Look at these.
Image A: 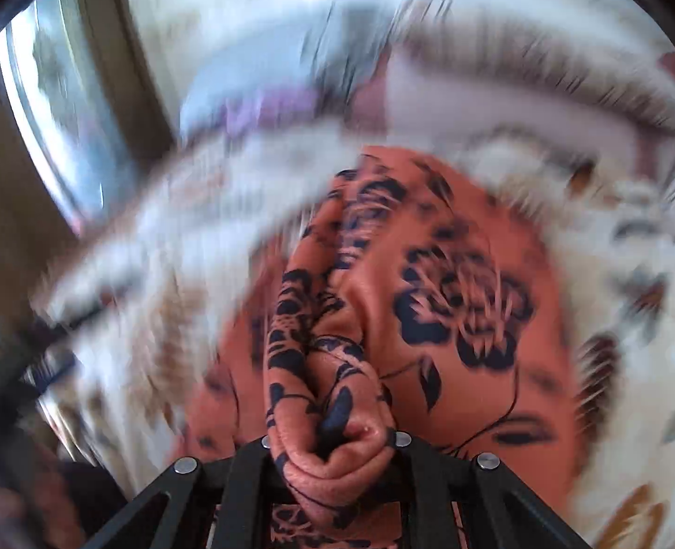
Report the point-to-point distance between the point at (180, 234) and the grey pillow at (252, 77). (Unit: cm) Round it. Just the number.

54

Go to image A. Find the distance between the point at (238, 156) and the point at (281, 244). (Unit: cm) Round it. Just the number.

41

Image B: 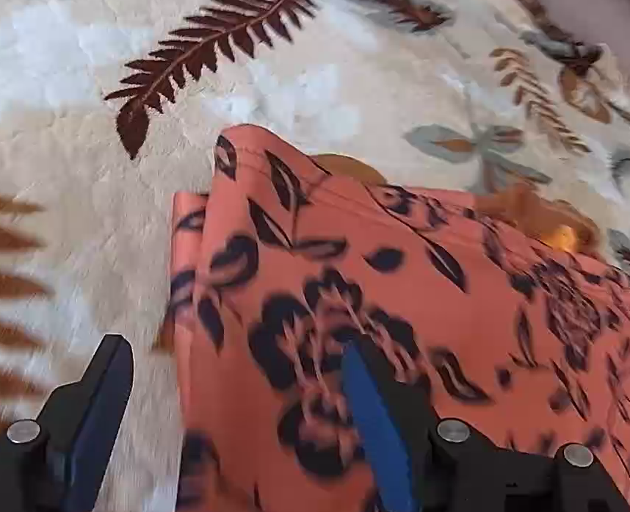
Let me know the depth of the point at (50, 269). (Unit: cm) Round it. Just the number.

15

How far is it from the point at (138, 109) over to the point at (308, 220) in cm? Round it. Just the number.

10

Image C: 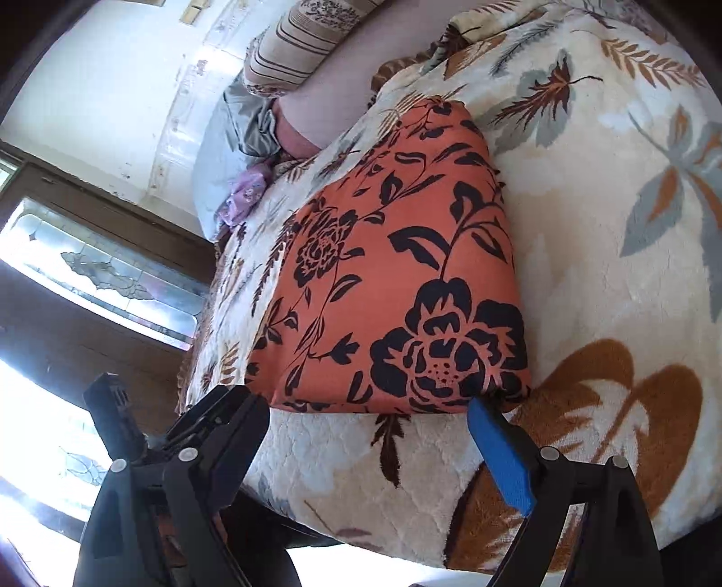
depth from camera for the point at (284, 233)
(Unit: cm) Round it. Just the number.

49

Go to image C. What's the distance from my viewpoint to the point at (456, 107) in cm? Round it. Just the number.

19

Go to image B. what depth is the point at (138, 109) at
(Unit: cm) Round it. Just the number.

20

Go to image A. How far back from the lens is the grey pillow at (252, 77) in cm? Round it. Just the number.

65

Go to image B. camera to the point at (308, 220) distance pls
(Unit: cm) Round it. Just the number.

18

